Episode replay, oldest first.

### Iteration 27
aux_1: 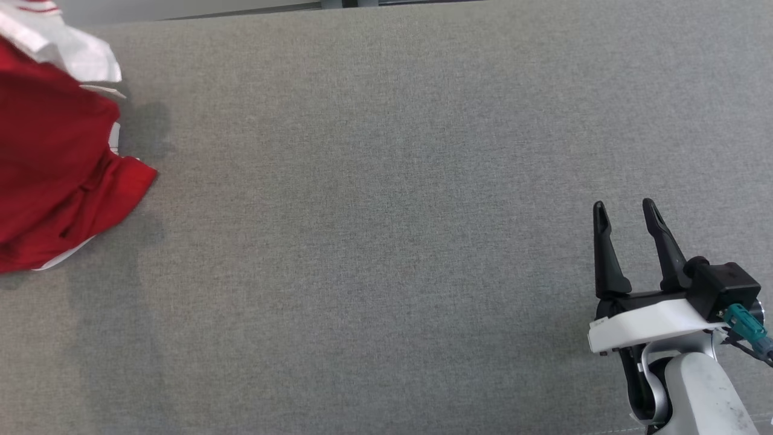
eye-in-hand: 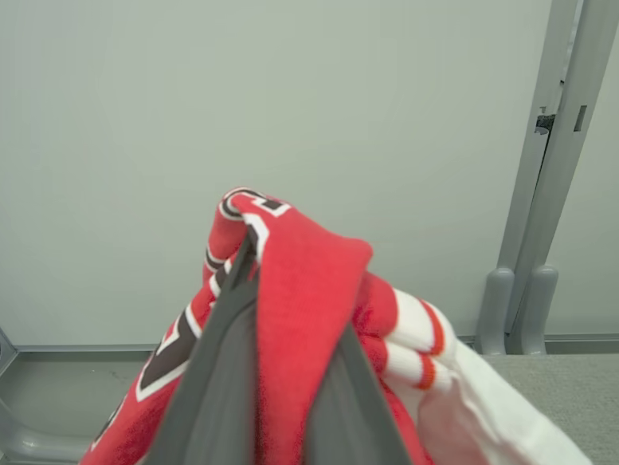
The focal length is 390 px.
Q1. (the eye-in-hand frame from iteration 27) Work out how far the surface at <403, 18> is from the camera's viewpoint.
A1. approximately 44.0 cm


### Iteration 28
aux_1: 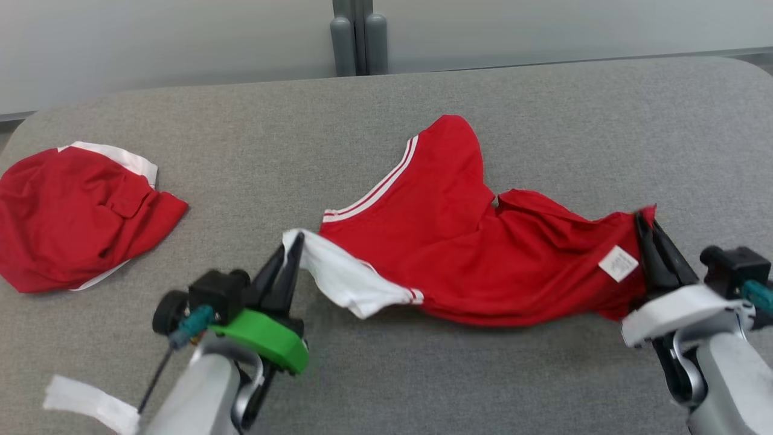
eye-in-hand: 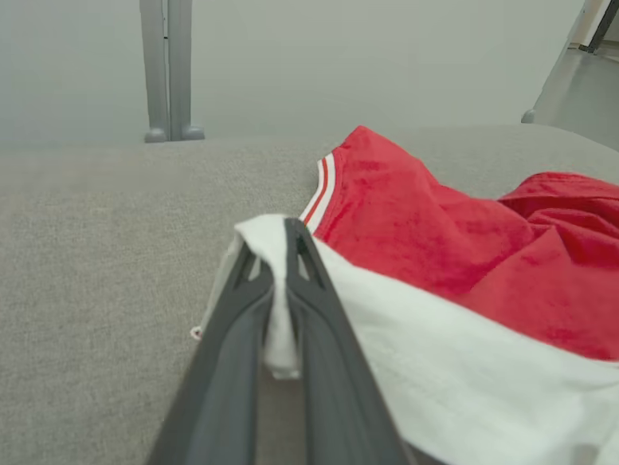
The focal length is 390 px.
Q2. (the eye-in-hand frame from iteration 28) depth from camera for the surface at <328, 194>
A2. approximately 29.3 cm

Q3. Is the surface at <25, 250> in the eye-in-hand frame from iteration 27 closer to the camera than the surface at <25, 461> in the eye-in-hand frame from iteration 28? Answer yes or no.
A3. no

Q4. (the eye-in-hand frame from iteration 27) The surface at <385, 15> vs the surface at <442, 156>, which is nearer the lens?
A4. the surface at <385, 15>

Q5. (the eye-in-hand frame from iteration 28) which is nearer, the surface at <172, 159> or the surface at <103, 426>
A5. the surface at <103, 426>

